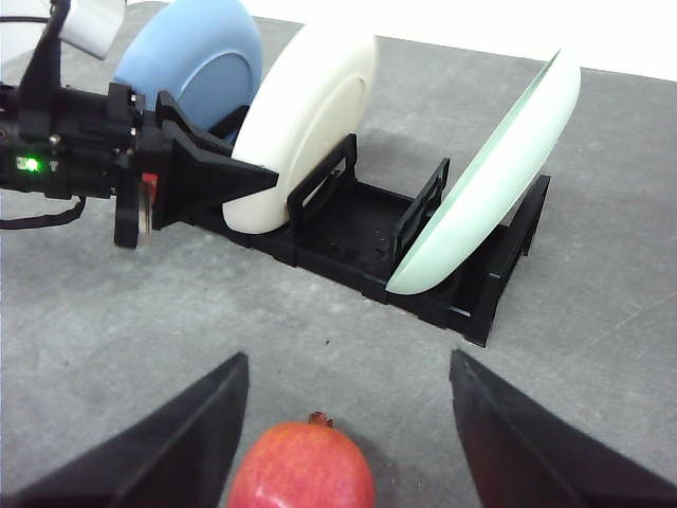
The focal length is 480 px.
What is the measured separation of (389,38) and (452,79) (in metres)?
0.163

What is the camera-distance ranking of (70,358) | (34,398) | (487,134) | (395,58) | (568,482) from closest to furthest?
(568,482), (34,398), (70,358), (487,134), (395,58)

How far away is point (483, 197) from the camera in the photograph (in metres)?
0.252

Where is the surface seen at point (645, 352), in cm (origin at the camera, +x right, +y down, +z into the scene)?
(21.5, 7.2, 34.6)

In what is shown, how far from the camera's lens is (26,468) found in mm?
320

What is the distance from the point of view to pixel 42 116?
28.4 cm

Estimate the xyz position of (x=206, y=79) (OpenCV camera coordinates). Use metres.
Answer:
(-0.120, -0.147, 0.408)

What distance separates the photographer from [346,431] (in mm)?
323

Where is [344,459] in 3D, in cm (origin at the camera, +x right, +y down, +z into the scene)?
(-0.2, 10.7, 24.7)

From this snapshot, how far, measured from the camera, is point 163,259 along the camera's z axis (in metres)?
0.448

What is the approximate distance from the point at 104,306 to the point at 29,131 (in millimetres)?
176

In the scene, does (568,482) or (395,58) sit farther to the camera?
(395,58)

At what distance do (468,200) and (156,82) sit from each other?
10.01 inches

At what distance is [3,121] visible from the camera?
0.285 m

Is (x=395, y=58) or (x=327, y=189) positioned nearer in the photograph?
(x=327, y=189)

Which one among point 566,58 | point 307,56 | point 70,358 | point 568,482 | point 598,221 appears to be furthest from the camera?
point 598,221

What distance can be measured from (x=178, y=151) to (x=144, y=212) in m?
0.047

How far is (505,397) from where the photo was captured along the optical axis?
9.8 centimetres

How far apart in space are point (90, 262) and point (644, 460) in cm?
46.8

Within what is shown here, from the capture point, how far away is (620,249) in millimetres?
416

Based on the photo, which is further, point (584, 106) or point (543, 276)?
point (584, 106)

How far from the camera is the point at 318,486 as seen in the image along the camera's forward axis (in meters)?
0.232
